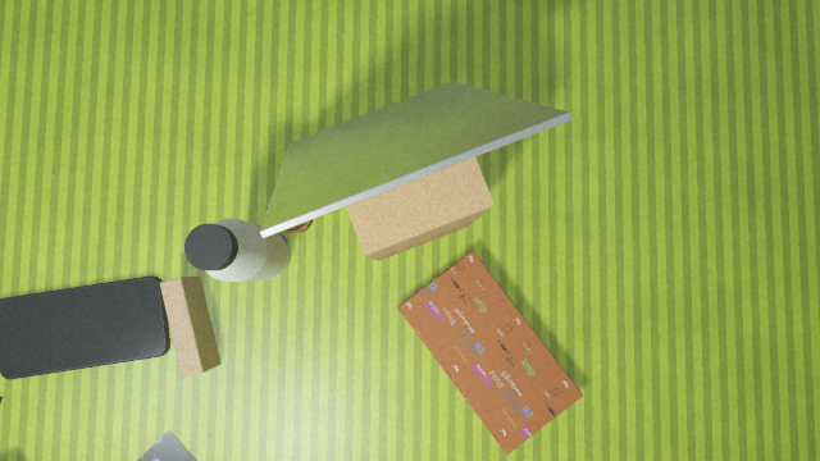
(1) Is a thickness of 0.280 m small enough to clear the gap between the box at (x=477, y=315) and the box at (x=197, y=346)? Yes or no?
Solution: no
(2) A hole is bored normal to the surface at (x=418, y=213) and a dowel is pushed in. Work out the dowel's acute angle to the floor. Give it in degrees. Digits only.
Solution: 90
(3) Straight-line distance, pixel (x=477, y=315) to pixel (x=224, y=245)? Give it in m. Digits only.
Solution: 0.217
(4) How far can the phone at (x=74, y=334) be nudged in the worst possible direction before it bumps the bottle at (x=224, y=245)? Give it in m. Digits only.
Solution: 0.070
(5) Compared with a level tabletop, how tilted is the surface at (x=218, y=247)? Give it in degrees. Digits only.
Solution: 0
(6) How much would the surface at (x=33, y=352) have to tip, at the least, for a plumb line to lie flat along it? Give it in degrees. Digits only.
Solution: 90
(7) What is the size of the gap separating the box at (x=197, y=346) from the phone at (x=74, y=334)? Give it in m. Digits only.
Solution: 0.015
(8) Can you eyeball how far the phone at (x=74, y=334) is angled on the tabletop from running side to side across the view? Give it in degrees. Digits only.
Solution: 9
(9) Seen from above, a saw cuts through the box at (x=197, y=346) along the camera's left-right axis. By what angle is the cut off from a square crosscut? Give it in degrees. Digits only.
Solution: 16
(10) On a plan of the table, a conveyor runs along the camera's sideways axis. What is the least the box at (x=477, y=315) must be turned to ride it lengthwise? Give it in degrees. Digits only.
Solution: 53
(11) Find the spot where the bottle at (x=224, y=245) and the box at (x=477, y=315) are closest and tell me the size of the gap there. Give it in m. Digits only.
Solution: 0.102
